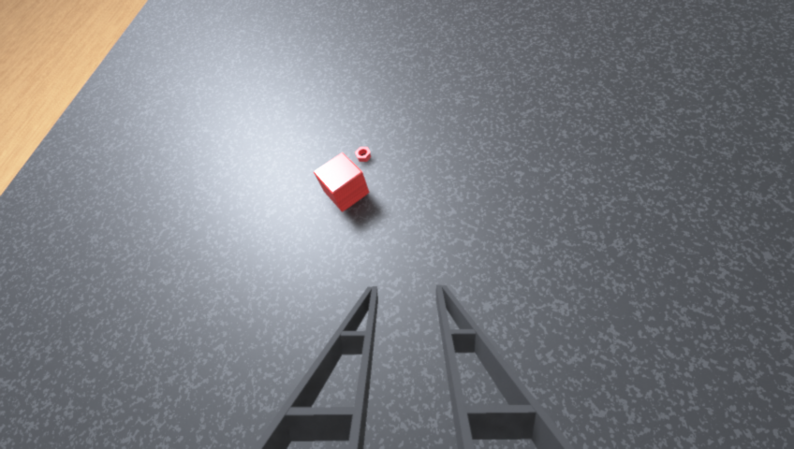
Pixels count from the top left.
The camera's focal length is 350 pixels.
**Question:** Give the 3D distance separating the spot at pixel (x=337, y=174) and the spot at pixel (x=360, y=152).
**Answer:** Approx. 4.2 cm.

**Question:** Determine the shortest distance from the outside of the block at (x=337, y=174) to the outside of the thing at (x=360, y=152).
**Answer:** Approx. 1.1 cm.

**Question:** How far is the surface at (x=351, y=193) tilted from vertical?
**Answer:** Approx. 0 degrees.

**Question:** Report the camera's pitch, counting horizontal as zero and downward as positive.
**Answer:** Approx. 59 degrees.

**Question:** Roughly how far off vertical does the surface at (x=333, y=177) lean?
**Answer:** Approx. 90 degrees.

